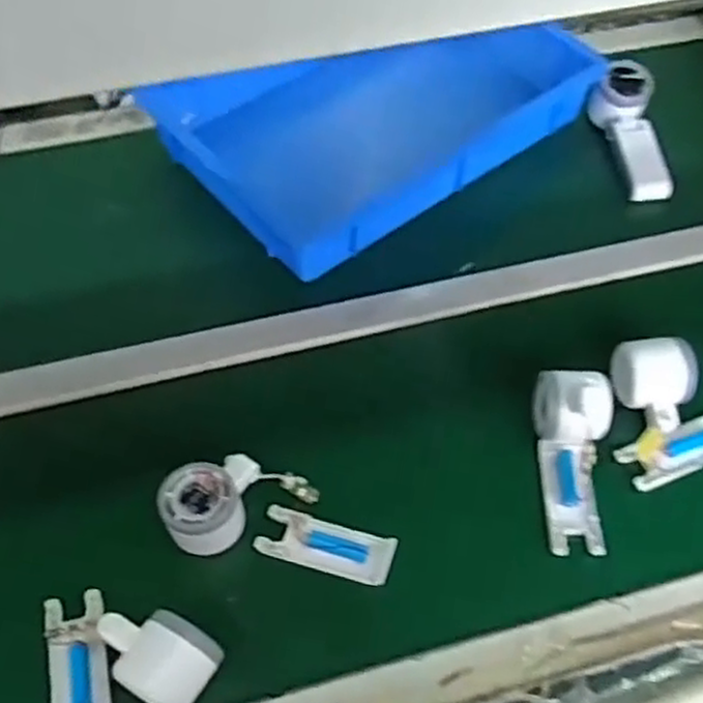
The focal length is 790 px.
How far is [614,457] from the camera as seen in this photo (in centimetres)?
64.8

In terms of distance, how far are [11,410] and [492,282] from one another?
466mm

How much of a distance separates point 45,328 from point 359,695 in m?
0.453

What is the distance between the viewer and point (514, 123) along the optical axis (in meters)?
0.862

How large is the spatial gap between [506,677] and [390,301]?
38.4cm

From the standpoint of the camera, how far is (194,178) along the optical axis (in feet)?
2.755

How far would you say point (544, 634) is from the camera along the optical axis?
0.565 m

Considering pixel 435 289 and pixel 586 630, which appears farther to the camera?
pixel 435 289

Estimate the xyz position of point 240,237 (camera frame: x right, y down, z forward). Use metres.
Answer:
(-0.108, -0.110, 0.805)

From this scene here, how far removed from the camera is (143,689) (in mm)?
523

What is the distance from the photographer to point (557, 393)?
2.103 feet

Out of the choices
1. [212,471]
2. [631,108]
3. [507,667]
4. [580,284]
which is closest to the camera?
[507,667]

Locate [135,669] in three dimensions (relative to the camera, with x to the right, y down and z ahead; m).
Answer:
(-0.146, 0.215, 0.522)

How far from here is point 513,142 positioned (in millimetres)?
866

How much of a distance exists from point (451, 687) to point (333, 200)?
0.507 meters

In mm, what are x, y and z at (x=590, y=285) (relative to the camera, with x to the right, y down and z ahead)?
(234, -64, 769)

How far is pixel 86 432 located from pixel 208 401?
0.124 metres

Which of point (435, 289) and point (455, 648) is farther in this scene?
point (435, 289)

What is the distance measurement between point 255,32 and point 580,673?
51.7 cm

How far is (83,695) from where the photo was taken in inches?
21.64

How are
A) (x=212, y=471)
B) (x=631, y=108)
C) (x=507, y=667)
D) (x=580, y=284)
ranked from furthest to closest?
(x=631, y=108) → (x=580, y=284) → (x=212, y=471) → (x=507, y=667)

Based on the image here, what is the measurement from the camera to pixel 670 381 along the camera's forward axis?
0.652 meters
